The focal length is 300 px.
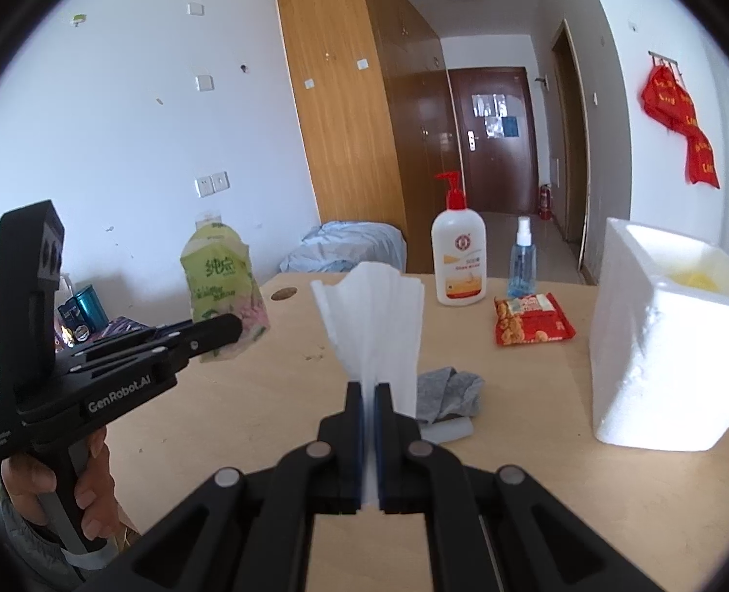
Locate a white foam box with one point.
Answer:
[668, 338]

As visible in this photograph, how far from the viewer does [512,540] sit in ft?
0.133

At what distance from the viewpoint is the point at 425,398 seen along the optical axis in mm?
277

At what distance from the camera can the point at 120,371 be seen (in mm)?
86

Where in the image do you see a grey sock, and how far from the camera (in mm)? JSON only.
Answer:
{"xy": [449, 389], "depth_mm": 283}

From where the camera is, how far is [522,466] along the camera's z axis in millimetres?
197

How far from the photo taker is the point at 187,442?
279mm

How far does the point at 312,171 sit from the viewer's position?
5.790 ft

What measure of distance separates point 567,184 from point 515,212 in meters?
1.332

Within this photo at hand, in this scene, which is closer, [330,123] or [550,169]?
[330,123]

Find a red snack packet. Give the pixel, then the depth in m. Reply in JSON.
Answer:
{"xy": [532, 319], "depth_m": 0.341}

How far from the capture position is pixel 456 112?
321.0 centimetres

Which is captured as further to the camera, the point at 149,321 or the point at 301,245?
the point at 301,245

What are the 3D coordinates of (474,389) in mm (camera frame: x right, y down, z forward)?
(102, 86, 255)

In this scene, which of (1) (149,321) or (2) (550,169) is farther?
(2) (550,169)

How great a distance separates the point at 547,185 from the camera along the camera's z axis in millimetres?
3108

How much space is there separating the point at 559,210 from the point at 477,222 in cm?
319.2

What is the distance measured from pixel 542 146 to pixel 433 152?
1.946 meters

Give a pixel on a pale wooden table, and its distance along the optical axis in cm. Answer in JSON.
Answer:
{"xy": [279, 421], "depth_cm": 30.0}

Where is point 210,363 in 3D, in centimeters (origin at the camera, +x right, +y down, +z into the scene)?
(-24.7, 10.5, 42.1)

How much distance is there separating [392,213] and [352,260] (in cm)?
49.5
